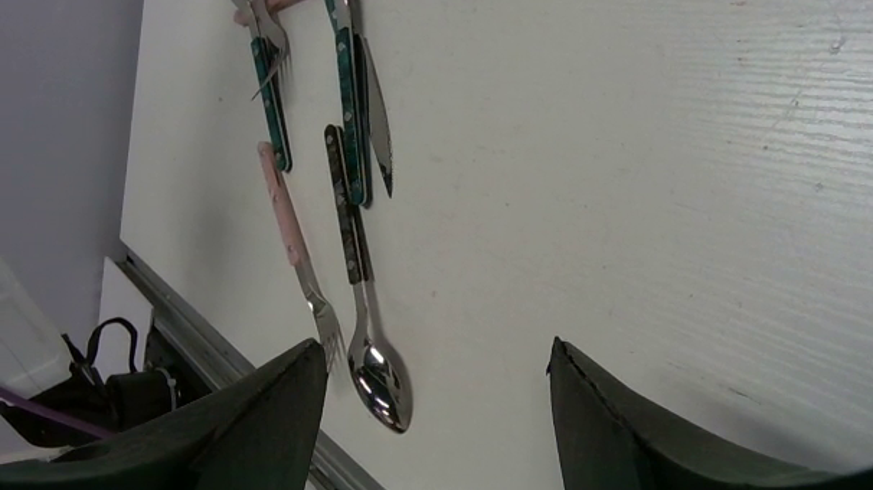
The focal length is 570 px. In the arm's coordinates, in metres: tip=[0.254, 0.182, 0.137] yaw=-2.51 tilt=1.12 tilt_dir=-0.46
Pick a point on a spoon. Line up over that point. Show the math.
Spoon: pixel (379, 386)
Going straight down, the gripper lands at: (650, 336)
Gap right in the image: about -0.174 m
Gap up in the image: about -0.038 m
Image right, in the arm's axes = (cos(yaw), sin(yaw)) = (cos(-2.51), sin(-2.51)) = (-0.807, -0.590)
Image up, in the arm's axes = (-sin(yaw), cos(yaw)) = (0.590, -0.807)
Move = gap right * image right + gap up * image up = -0.174 * (-0.807, -0.590) + (-0.038) * (0.590, -0.807) = (0.118, 0.133) m
New position = tip + move = (0.254, 0.182) + (0.118, 0.133) = (0.372, 0.315) m
Length of the move = sqrt(0.118^2 + 0.133^2) = 0.178 m
Already lined up (within 0.02 m)? 0.178 >= 0.02, so no
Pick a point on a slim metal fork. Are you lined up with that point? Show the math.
Slim metal fork: pixel (296, 250)
Going straight down, the gripper lands at: (650, 336)
Gap right in the image: about -0.268 m
Gap up in the image: about 0.054 m
Image right, in the arm's axes = (cos(yaw), sin(yaw)) = (cos(-2.51), sin(-2.51)) = (-0.807, -0.590)
Image up, in the arm's axes = (-sin(yaw), cos(yaw)) = (0.590, -0.807)
Move = gap right * image right + gap up * image up = -0.268 * (-0.807, -0.590) + 0.054 * (0.590, -0.807) = (0.248, 0.115) m
New position = tip + move = (0.254, 0.182) + (0.248, 0.115) = (0.502, 0.297) m
Length of the move = sqrt(0.248^2 + 0.115^2) = 0.273 m
Lined up (within 0.02 m)? 0.273 >= 0.02, so no
